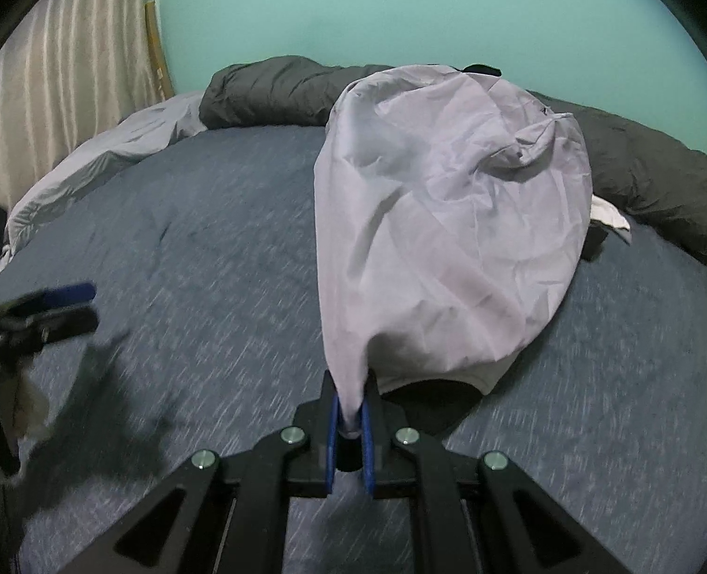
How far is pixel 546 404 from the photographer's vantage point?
17.5 centimetres

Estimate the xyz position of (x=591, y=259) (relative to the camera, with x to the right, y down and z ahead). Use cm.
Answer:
(34.0, -4.6, 30.5)

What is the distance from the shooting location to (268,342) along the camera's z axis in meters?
0.22

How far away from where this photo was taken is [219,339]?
8.86 inches

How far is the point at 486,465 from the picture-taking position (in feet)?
0.20

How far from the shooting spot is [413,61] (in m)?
0.73

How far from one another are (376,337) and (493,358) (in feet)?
0.24

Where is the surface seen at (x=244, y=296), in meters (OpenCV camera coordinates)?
(-0.105, 0.008, 0.262)

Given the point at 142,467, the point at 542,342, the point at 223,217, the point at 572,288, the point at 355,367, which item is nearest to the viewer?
the point at 355,367

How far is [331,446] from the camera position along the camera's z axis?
74 millimetres

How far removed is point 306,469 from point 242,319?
197 millimetres

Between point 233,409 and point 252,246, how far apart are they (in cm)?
19.7

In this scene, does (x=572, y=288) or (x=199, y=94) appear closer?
(x=572, y=288)

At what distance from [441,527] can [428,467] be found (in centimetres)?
2.0

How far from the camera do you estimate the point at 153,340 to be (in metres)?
0.22

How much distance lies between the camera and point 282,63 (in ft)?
2.39

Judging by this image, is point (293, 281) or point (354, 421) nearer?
point (354, 421)
